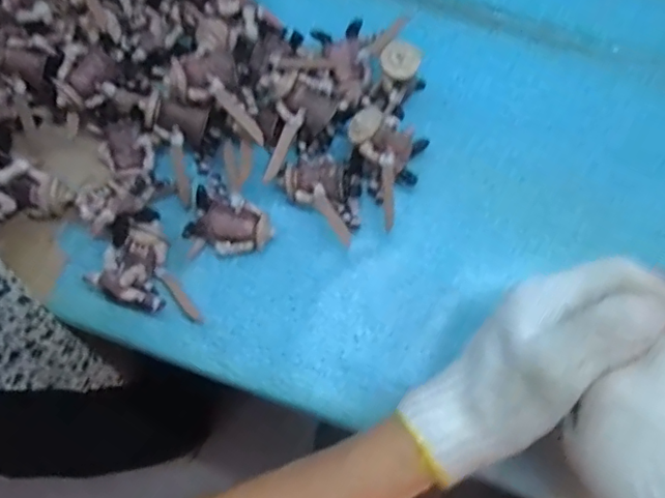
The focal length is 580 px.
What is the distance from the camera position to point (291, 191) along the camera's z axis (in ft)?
1.375

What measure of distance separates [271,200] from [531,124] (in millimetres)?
207

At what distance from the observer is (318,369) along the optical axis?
0.404 meters

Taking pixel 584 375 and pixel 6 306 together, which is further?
pixel 6 306

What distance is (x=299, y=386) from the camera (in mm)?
403

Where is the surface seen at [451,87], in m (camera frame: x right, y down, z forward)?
(0.093, -0.127, 0.452)

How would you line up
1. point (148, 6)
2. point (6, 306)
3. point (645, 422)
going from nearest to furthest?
1. point (645, 422)
2. point (6, 306)
3. point (148, 6)

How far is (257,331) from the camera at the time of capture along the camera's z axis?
0.413 meters

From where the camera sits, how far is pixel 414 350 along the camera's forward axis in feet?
1.324

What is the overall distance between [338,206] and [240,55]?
127 millimetres

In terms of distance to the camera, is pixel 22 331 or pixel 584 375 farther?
pixel 22 331

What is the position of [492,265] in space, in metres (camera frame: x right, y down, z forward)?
(0.114, 0.012, 0.412)

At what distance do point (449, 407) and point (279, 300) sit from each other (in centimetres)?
15.5

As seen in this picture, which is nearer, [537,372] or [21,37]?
[537,372]

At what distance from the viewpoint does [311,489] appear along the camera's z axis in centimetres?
31.4

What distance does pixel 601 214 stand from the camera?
42.1 cm

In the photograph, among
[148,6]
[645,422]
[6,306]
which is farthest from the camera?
[148,6]

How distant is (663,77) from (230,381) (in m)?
0.399

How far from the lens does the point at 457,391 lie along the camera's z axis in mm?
310

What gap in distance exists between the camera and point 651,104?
1.439ft

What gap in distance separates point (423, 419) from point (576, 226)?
19.9 cm

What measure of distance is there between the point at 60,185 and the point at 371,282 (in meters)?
0.237

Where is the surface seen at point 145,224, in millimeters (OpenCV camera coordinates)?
(-133, -18, 416)
